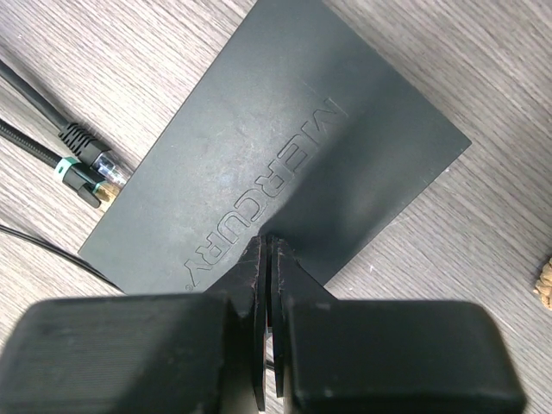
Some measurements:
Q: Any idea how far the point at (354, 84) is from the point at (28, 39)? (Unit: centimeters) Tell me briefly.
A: From the point at (354, 84) to the point at (28, 39) it is 16.3 cm.
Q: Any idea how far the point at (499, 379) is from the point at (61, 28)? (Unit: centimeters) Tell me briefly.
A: From the point at (499, 379) to the point at (61, 28) it is 21.1 cm.
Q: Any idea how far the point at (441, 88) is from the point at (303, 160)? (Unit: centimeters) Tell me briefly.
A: From the point at (441, 88) to the point at (303, 160) it is 7.2 cm.
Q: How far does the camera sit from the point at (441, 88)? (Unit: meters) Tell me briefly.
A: Along the camera's viewing axis, the point at (441, 88) is 0.150 m out.
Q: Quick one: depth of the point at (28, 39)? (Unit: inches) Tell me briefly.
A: In camera coordinates, the point at (28, 39) has a depth of 6.6 in.
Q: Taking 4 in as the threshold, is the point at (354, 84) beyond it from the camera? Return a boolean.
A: True
